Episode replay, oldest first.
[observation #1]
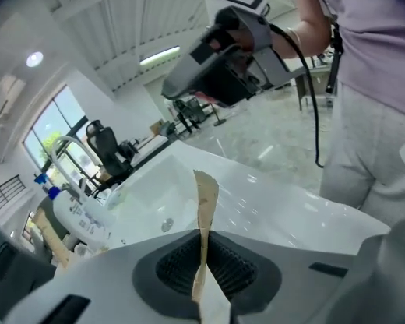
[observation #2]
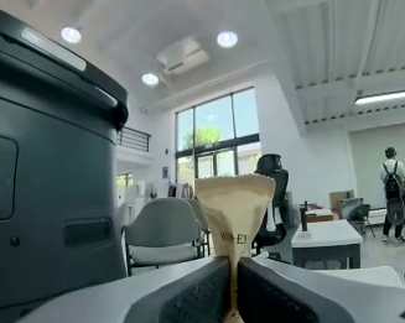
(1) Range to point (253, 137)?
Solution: About 5.30 meters.
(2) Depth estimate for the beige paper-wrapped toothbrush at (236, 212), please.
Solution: About 0.11 meters.
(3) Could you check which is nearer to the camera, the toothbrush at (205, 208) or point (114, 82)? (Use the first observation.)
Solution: The toothbrush at (205, 208).
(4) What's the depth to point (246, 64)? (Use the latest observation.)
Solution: About 4.76 meters.
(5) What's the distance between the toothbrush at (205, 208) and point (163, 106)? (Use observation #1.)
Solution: About 5.21 meters.
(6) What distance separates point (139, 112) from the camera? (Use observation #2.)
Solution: About 6.54 meters.
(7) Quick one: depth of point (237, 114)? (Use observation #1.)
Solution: About 3.44 meters.
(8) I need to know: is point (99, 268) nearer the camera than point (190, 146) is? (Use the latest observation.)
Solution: Yes.
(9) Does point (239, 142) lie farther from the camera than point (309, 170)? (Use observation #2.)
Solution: Yes.
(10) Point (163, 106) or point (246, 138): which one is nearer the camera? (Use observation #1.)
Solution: Point (246, 138).
